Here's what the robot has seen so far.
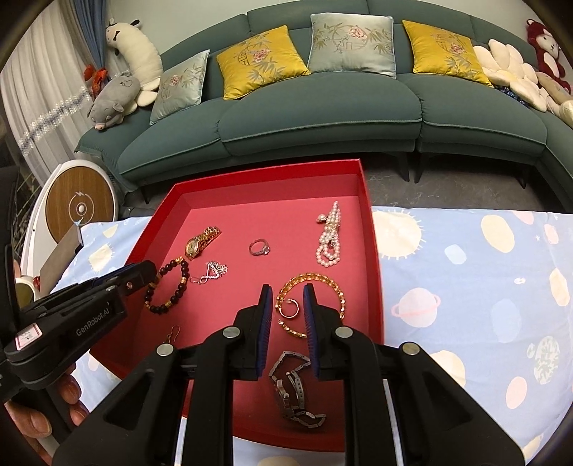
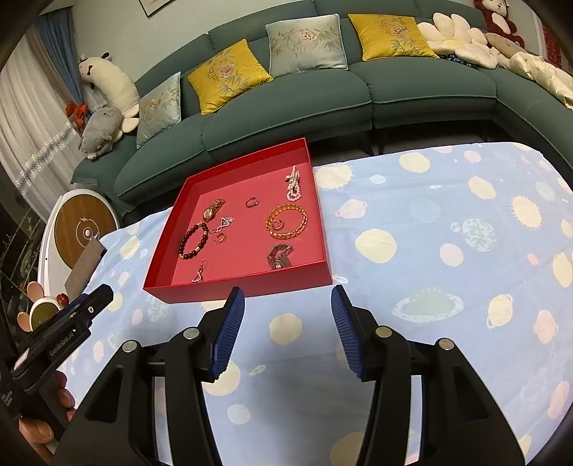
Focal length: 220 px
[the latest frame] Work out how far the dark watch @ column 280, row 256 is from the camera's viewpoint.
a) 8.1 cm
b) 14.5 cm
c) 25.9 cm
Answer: c) 25.9 cm
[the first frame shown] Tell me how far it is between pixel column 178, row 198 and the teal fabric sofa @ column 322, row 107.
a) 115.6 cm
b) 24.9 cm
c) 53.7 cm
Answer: c) 53.7 cm
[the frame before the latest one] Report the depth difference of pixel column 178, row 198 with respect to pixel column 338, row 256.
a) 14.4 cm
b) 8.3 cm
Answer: b) 8.3 cm
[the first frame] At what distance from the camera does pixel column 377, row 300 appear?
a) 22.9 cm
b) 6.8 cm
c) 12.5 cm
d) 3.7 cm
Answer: c) 12.5 cm
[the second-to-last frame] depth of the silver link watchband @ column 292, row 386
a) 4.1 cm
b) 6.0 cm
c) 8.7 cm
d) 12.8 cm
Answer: d) 12.8 cm
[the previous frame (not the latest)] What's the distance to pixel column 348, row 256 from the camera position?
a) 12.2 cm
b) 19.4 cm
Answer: b) 19.4 cm
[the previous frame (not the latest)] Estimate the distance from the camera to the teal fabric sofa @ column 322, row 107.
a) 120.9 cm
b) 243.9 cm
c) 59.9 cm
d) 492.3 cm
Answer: c) 59.9 cm
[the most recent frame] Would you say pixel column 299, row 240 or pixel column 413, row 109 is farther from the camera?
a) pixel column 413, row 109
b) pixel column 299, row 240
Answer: a) pixel column 413, row 109
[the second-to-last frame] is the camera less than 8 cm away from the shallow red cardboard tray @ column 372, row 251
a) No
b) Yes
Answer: a) No
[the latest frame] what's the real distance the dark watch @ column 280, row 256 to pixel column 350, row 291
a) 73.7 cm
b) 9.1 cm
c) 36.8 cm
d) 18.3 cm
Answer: b) 9.1 cm
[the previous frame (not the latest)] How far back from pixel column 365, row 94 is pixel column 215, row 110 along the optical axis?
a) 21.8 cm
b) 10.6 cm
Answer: a) 21.8 cm
